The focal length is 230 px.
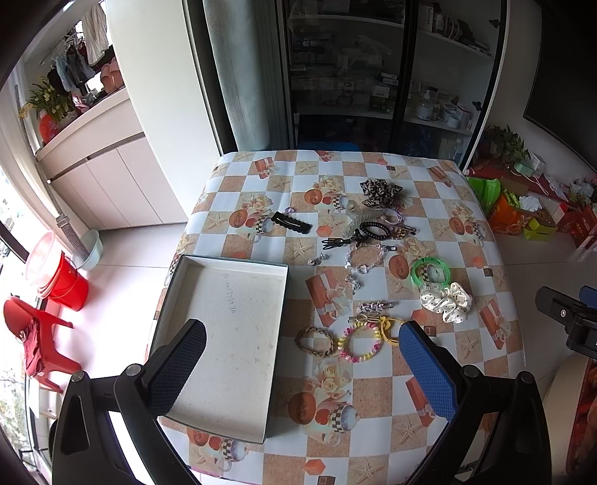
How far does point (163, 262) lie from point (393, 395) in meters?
1.237

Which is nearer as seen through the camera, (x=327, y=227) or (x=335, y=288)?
(x=335, y=288)

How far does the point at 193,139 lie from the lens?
61.2 centimetres

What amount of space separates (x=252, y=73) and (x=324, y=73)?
1.474ft

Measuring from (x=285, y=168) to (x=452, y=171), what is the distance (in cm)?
50.8

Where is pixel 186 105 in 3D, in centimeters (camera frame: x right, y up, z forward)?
(-33.5, 43.8, 50.6)

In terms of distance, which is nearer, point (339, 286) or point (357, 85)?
point (339, 286)

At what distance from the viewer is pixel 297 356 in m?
0.337

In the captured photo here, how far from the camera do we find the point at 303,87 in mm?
790

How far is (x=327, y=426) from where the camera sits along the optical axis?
27.3 cm

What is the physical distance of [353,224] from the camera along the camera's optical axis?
0.457 meters

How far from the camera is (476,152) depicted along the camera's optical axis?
1001mm

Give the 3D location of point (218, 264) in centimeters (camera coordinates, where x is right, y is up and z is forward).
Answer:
(-15.5, -1.7, 41.3)

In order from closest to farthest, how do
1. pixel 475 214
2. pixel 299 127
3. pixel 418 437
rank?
pixel 418 437
pixel 475 214
pixel 299 127

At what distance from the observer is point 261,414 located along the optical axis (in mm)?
284

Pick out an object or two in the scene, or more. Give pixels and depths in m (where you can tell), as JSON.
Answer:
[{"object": "open shallow box", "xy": [223, 321], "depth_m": 0.365}, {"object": "braided brown bracelet", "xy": [315, 341]}, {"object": "counter", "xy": [466, 209], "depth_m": 0.474}, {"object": "clear bead bracelet", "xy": [363, 257]}, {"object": "black spiral hair tie", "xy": [374, 229]}, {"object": "pastel bead bracelet", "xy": [359, 345]}]

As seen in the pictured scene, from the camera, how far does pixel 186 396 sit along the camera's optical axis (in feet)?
0.956

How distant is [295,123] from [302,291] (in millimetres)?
884
